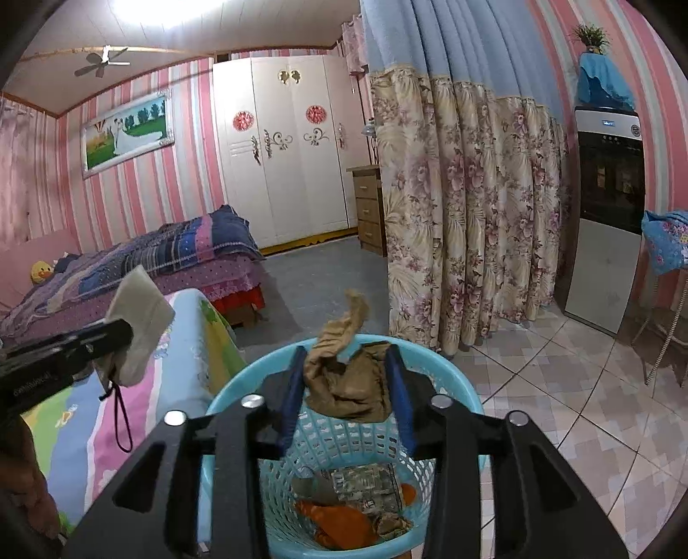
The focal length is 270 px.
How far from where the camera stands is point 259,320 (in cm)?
140.6

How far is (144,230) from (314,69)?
103.36 inches

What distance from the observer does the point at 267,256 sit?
2559 millimetres

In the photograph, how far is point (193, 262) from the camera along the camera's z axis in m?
1.06

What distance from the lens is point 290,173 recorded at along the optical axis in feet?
7.96

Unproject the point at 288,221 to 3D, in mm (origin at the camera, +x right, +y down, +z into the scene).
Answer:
(-565, -611, 2572)

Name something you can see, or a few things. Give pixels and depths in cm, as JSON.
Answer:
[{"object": "light blue plastic basket", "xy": [465, 387], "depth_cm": 20.2}, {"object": "printed wrapper", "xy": [366, 486], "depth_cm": 30.7}, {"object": "crumpled brown cloth", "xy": [348, 379], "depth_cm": 11.4}, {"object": "striped play mat", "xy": [185, 357], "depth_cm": 32.6}]

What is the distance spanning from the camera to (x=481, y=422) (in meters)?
0.07

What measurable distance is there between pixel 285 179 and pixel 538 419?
8.602 ft

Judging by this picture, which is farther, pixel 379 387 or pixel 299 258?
pixel 299 258

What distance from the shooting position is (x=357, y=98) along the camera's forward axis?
244.2 centimetres

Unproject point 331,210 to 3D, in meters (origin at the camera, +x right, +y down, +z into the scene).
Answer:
(-0.146, -0.754, 2.721)

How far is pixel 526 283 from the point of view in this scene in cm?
87.0

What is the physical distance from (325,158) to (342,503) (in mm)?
2760

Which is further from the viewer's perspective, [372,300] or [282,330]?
[372,300]

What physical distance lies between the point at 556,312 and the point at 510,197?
28.22 inches

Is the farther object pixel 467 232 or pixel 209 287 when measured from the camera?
pixel 209 287

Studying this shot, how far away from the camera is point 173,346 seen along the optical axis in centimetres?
34.5
